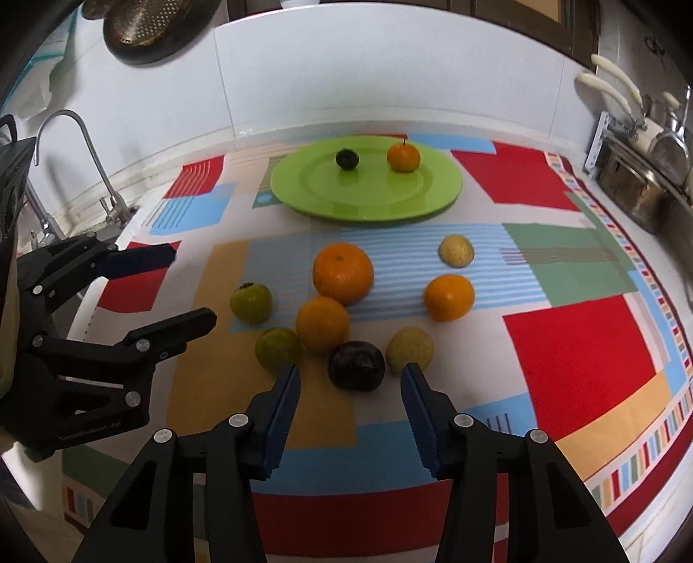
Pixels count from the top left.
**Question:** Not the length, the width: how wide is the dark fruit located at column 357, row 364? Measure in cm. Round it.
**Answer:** 3 centimeters

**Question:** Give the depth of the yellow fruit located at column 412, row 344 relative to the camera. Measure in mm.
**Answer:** 142 millimeters

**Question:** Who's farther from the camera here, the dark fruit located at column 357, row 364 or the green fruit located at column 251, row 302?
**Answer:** the green fruit

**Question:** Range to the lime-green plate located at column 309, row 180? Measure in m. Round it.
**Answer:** 0.29 meters

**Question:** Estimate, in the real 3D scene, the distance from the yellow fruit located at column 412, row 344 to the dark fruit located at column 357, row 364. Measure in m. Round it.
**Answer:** 0.03 meters

